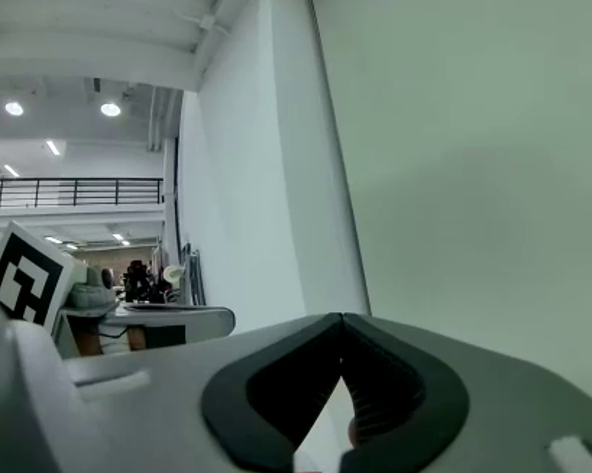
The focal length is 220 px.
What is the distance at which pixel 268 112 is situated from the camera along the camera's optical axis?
57.4 centimetres

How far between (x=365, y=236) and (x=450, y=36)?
0.55m

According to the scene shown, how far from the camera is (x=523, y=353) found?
26.3cm

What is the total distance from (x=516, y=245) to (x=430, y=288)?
0.21 meters

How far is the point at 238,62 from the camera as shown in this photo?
846 millimetres

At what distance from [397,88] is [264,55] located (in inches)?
18.10

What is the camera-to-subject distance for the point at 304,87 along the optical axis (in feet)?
1.96

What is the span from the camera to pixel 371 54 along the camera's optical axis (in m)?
0.47

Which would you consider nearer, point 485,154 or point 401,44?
point 485,154

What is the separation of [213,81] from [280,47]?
78.2 centimetres

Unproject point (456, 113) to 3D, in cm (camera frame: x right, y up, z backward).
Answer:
(32.4, 25.4, -32.5)

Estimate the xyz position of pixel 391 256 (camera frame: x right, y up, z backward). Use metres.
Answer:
(0.236, -0.055, -0.511)

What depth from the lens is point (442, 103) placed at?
34.6 cm

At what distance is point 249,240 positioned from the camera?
0.80 metres

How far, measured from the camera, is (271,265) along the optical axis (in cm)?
67.7

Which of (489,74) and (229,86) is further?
(229,86)

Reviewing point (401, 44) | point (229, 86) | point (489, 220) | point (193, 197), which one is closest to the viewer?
point (489, 220)

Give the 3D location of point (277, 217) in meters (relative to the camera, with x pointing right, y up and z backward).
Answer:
(-0.050, 0.049, -0.582)

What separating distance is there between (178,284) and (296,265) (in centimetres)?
133.4

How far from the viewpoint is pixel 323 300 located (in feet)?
1.80

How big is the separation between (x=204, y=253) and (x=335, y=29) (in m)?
1.29

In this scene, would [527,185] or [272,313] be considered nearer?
[527,185]

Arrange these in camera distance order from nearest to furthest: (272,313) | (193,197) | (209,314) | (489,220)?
(209,314), (489,220), (272,313), (193,197)
